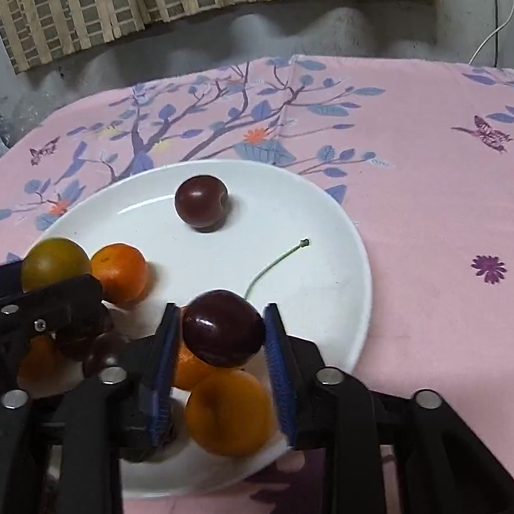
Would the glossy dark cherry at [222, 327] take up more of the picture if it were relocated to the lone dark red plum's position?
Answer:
No
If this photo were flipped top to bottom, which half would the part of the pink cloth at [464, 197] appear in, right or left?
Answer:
Right
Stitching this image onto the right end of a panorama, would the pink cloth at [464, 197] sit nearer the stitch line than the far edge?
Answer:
No
